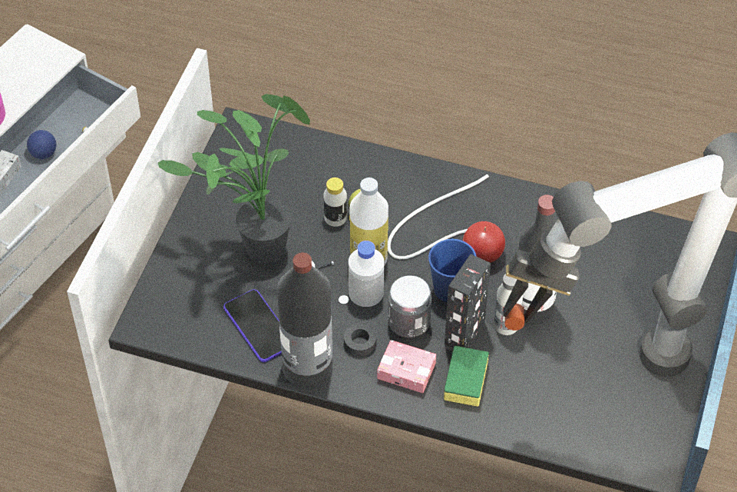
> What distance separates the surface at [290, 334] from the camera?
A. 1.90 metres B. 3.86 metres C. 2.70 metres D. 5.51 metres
C
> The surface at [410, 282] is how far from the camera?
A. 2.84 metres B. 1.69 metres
A
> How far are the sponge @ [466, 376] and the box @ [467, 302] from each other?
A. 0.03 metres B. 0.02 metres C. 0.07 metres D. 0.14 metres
D
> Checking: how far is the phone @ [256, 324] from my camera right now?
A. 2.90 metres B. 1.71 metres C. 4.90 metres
A
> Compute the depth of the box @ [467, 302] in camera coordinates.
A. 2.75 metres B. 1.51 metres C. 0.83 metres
A
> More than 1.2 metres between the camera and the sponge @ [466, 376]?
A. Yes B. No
A
